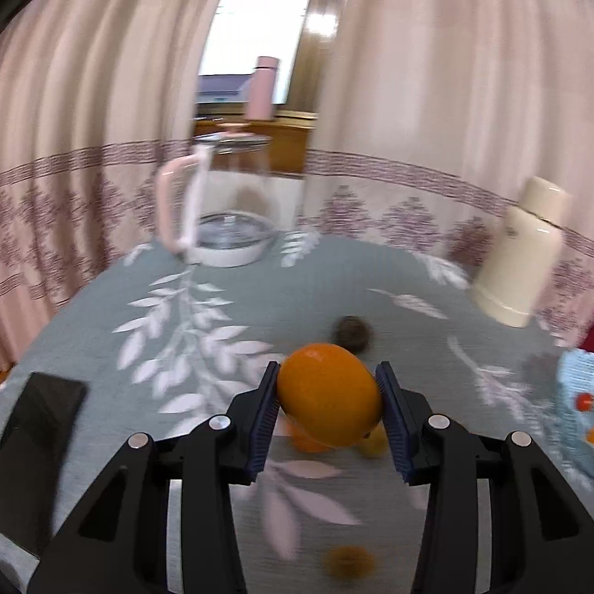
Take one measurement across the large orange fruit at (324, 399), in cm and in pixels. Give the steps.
Physical size ≈ 3.3 cm
Edge pixels: (300, 425), (360, 361)
Size in the image = √((360 - 300)² + (425 - 361)²) = 88 px
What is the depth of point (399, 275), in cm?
45.8
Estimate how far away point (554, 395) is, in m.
0.264
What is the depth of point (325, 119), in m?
0.441
